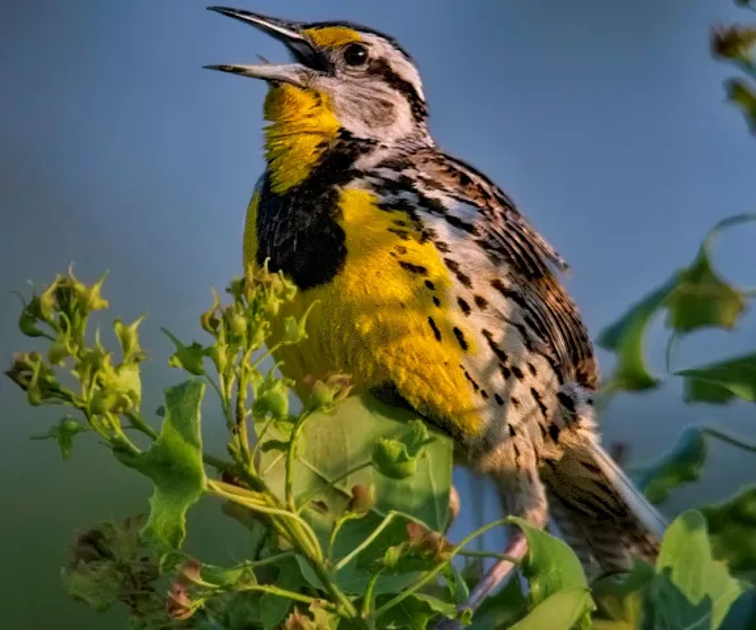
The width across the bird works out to 7 cm.
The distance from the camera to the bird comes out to 48 cm.
